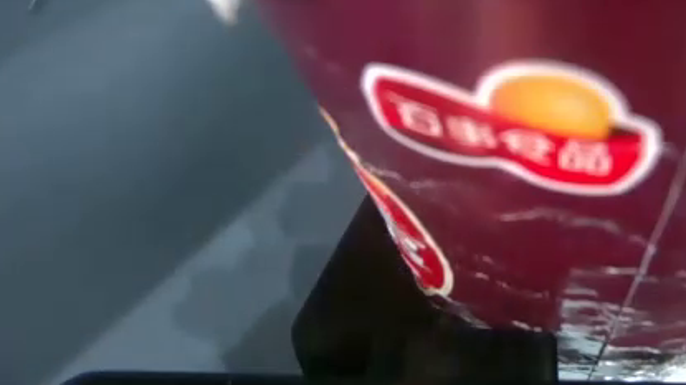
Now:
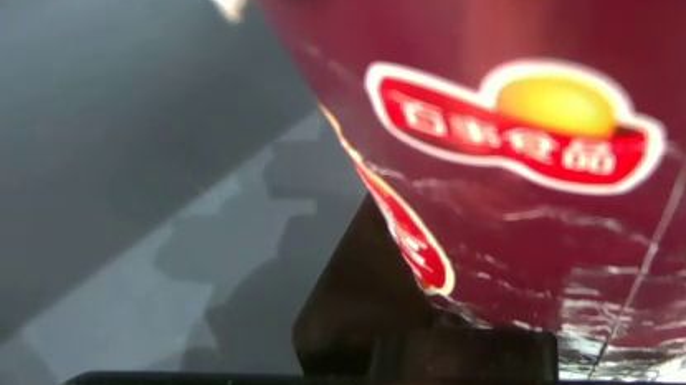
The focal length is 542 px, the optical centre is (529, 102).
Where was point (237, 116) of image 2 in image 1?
[244, 164]
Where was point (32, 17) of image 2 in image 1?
[55, 83]
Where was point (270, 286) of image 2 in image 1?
[281, 320]
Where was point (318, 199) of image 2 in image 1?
[322, 236]
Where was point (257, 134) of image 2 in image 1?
[263, 180]
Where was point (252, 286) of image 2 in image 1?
[265, 320]
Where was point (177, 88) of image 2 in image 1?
[189, 141]
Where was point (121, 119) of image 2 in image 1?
[139, 173]
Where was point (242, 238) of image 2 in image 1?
[254, 277]
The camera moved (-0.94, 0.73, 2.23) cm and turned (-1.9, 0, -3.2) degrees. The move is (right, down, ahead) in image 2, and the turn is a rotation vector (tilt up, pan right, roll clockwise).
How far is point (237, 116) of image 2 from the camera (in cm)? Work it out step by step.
In image 1: (244, 164)
Lens distortion: small
Corrected for the turn = (244, 164) rotated by (1.9, 0, 3.2) degrees = (242, 130)
Shift in y = 130 - 116 = 14 px
Pixels from centre = 130 - 102 = 28 px
Depth = (focal length * move down - pixels from centre * move ahead) / shift = (542 * 0.73 - 28 * 2.23) / 14 = (395.66 - 62.44) / 14 = 333.22 / 14 = 23.8 cm
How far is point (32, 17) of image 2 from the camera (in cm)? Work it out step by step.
In image 1: (55, 83)
Lens distortion: too large to triangulate
Depth ≈ 23.7 cm
